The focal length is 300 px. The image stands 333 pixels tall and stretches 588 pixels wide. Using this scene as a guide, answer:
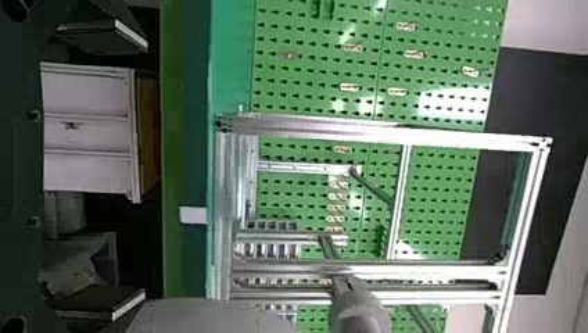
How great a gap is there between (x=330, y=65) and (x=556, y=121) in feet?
3.605

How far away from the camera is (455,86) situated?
1.230m

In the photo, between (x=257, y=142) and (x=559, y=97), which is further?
(x=559, y=97)

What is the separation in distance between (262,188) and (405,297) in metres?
0.860

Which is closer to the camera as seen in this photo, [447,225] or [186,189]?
[186,189]

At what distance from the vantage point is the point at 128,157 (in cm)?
81.3

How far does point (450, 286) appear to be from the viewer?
440 millimetres

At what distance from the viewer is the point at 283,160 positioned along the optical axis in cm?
119.4

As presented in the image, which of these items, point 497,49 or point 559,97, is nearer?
point 497,49

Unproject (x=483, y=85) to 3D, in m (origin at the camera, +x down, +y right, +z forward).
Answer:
(-0.347, 0.791, 1.236)

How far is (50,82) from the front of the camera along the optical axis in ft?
2.457

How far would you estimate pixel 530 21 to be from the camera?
1289 millimetres

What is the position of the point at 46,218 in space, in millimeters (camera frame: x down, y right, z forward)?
(181, -896, 1076)

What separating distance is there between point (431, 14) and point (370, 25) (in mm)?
249

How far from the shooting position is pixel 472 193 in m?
1.371

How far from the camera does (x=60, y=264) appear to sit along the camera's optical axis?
0.930m

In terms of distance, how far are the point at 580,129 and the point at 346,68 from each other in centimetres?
117.2
